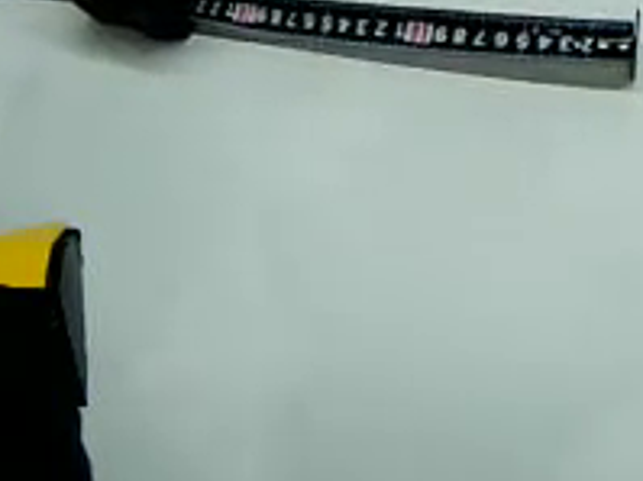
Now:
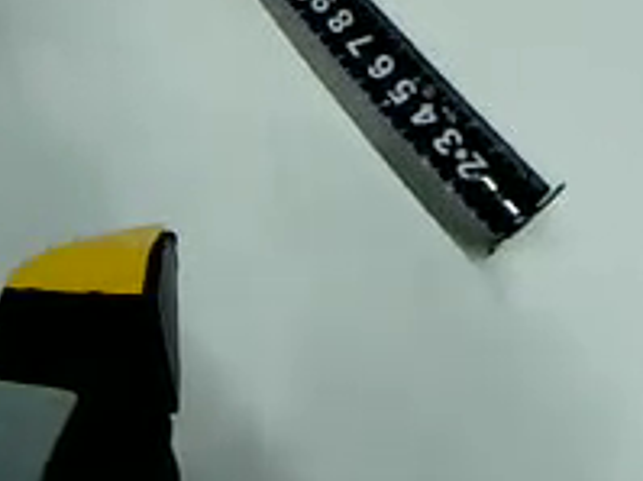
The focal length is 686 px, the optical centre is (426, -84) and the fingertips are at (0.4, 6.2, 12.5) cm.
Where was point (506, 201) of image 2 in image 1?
[616, 44]
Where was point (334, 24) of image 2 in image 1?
[457, 39]
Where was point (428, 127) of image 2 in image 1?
[550, 45]
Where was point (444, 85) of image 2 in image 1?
[541, 20]
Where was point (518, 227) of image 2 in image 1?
[634, 57]
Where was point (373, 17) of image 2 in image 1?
[476, 20]
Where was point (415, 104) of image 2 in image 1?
[534, 41]
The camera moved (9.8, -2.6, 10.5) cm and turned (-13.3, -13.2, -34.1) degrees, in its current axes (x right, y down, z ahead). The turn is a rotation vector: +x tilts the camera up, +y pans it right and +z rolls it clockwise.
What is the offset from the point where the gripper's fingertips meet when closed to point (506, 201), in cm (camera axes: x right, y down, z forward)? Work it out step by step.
Match in image 1: (616, 44)
Lens distortion: large, but it has little effect on this depth
With the camera's turn undone = (616, 44) rotated by (13.3, 13.2, 34.1) degrees = (715, 31)
Disparity in x = 715 - 506 = 209 px
Pixels from centre = 715 - 426 = 289 px
Depth = (focal length × move right - pixels from centre × move ahead) / disparity = (686 × 9.8 - 289 × 10.5) / 209 = (6722.8 - 3034.5) / 209 = 3688.3 / 209 = 17.6 cm
Right of the camera ≈ 2.2 cm
Down from the camera ≈ 7.9 cm
From the fingertips = (right, down, depth) - fingertips = (2.2, 7.9, 17.6) - (0.4, 6.2, 12.5) = (1.8, 1.7, 5.1) cm
Between the fingers? no
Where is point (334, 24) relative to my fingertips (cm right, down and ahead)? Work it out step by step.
Match in image 1: (457, 39)
Lens distortion: small
With the camera's turn undone = (457, 39) rotated by (13.3, 13.2, 34.1) degrees = (579, -69)
Disparity in x = 579 - 334 = 245 px
Pixels from centre = 579 - 426 = 153 px
Depth = (focal length × move right - pixels from centre × move ahead) / disparity = (686 × 9.8 - 153 × 10.5) / 245 = (6722.8 - 1606.5) / 245 = 5116.3 / 245 = 20.9 cm
Right of the camera = (x - centre x) × depth / focal length = (334 - 426) × 20.9 / 686 = -2.8 cm
Down from the camera = (y - centre y) × depth / focal length = (24 - (-84)) × 20.9 / 686 = 3.3 cm
From the fingertips = (right, down, depth) - fingertips = (-2.8, 3.3, 20.9) - (0.4, 6.2, 12.5) = (-3.2, -2.9, 8.4) cm
Between the fingers? no
